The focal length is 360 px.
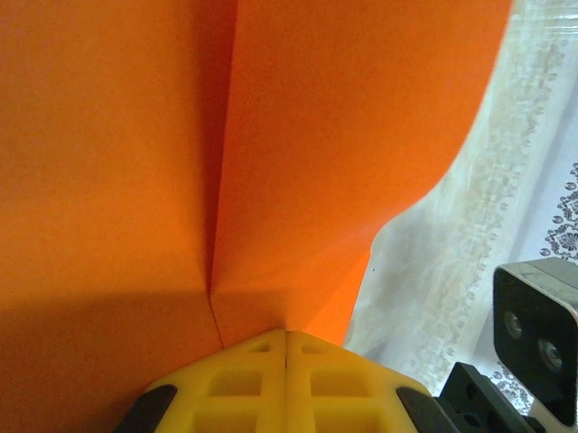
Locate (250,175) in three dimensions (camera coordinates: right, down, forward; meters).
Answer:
(-0.006, -0.008, 0.065)

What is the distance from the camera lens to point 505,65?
19.2 cm

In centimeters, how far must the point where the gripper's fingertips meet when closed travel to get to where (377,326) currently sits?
7.5

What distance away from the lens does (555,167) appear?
607 mm

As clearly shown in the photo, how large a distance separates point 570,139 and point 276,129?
73.4 centimetres

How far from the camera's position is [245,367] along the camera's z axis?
72 millimetres

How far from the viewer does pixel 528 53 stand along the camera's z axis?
8.96 inches

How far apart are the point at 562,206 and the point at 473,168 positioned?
0.538 m

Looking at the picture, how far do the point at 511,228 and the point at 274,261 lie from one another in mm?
560

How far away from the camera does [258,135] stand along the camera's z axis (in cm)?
6.3

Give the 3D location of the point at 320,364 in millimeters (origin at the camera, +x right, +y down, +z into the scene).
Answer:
(8, 30, 72)

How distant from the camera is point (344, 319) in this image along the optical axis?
117 millimetres

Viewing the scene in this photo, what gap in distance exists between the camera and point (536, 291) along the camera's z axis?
113mm

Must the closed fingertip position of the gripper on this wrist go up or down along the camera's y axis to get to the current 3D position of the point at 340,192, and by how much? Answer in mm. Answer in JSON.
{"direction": "up", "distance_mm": 41}

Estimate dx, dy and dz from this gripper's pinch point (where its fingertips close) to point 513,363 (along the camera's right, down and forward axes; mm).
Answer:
(85, 20, 38)

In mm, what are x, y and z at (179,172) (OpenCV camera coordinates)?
(-16, -7, 55)

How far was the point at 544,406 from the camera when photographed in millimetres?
124

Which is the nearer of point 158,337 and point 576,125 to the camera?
point 158,337

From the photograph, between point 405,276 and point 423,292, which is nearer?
point 405,276

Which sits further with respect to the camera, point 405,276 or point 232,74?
point 405,276

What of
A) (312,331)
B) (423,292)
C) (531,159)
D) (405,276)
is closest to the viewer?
(312,331)

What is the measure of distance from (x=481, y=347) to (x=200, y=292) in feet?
2.418

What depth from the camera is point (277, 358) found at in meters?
0.074

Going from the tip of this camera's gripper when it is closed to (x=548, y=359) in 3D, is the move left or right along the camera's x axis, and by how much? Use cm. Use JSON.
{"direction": "right", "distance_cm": 8.6}

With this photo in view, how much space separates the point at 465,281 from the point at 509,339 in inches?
7.44

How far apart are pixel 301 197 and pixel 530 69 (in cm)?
26.3

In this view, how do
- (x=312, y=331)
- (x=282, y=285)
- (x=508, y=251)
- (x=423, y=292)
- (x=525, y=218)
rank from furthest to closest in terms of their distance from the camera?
(x=525, y=218) > (x=508, y=251) > (x=423, y=292) > (x=312, y=331) > (x=282, y=285)
